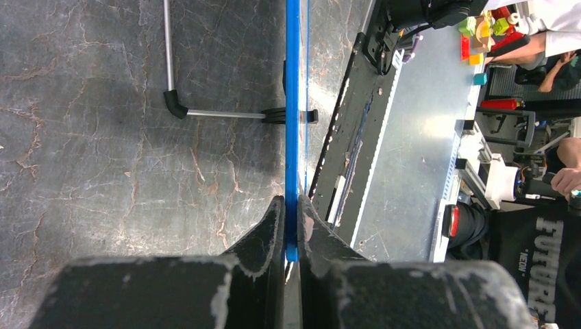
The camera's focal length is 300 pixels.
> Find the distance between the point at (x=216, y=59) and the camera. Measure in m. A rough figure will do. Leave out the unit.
0.28
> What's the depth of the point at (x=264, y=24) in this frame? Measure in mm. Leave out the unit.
312
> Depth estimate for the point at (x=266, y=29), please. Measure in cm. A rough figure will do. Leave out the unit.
31
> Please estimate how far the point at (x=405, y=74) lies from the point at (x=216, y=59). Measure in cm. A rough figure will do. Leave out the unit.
39
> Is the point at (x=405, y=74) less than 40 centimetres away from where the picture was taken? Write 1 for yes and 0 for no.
0
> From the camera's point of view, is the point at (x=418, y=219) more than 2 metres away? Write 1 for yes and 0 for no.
0
